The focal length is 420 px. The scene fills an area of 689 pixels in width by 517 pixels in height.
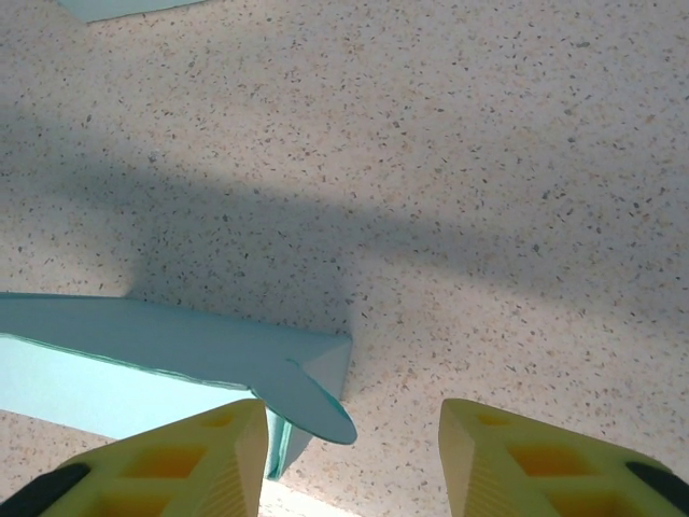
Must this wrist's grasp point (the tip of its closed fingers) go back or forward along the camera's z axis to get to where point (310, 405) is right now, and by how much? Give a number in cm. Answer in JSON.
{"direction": "forward", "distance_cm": 3.2}

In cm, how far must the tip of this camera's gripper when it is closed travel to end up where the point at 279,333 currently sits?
13.3

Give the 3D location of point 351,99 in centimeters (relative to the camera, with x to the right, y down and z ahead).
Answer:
(0.3, -10.5, 27.1)

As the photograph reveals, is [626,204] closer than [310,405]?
No

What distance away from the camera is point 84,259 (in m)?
0.28

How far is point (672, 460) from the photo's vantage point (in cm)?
21.0

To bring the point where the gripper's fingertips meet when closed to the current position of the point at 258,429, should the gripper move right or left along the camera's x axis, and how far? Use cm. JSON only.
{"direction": "left", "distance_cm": 1.9}

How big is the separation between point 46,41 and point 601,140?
399 mm

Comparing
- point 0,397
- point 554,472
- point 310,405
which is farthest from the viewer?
point 0,397

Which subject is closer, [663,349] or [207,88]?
[663,349]

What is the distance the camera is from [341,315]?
0.819ft

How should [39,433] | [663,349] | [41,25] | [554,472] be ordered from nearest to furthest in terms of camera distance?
[554,472] → [663,349] → [39,433] → [41,25]

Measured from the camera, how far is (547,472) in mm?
71

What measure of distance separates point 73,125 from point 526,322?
0.34 meters

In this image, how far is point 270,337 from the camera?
0.20 meters

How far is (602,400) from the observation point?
0.22 metres

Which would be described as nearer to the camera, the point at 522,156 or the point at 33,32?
the point at 522,156

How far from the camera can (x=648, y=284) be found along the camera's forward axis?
22.4cm

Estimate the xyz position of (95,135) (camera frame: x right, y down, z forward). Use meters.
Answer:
(-0.180, -0.092, 0.300)

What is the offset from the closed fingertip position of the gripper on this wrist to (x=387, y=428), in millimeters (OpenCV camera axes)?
(22, 58, 142)

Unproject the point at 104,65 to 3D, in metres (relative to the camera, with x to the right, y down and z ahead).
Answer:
(-0.178, -0.146, 0.309)

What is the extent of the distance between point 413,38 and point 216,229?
0.18 meters

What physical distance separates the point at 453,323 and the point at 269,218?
129mm

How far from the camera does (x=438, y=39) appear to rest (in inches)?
10.51

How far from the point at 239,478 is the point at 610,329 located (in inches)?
8.67

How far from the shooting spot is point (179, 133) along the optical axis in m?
0.29

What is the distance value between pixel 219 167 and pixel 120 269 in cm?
9.5
